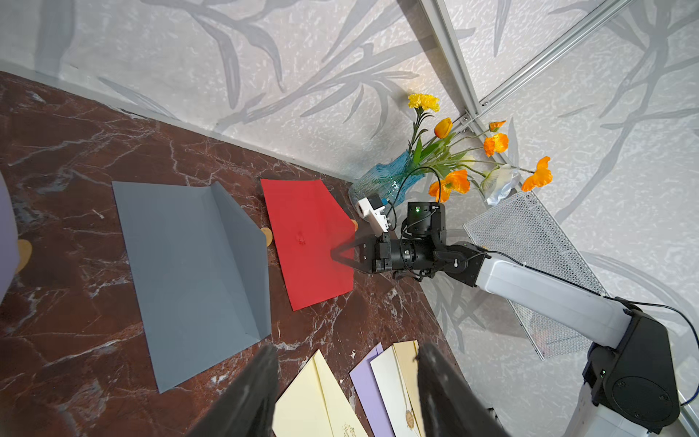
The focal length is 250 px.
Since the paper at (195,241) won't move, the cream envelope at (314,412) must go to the left in the image to meet it.
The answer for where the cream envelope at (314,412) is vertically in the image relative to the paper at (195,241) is down.
